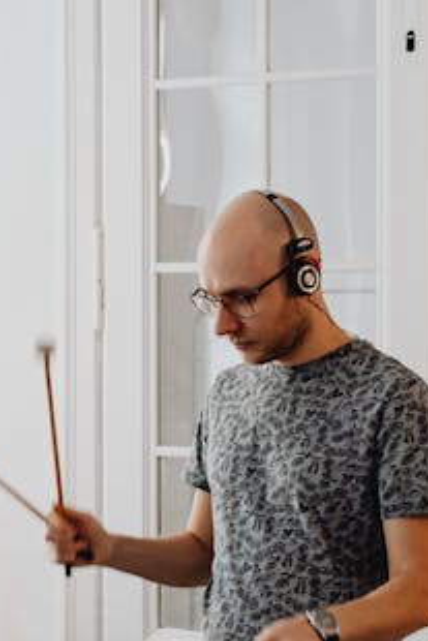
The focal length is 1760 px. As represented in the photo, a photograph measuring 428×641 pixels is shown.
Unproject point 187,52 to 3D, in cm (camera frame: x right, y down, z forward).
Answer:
(-6, -59, 388)

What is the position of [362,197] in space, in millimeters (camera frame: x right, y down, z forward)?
(313, -260, 3737)

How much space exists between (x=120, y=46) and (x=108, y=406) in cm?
80

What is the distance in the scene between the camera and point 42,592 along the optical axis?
13.2ft

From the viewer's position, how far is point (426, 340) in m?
3.65

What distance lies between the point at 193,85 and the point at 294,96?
0.77 ft

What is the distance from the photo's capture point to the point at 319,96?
3.76 metres

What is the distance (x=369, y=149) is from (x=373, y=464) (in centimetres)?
147

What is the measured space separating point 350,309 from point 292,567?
1413 millimetres

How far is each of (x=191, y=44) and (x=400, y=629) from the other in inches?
75.7

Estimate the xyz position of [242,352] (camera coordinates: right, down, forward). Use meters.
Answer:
(0.04, 0.04, 2.46)

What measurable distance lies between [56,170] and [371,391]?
173 cm

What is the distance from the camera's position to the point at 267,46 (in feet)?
12.5

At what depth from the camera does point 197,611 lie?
3.91 meters

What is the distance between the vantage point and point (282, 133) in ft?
12.5

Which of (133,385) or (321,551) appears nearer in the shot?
(321,551)

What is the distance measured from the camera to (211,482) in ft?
8.37

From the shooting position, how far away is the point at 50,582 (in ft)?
13.1

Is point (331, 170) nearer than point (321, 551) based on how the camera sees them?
No

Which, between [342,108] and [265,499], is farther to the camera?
[342,108]

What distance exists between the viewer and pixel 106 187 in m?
3.93
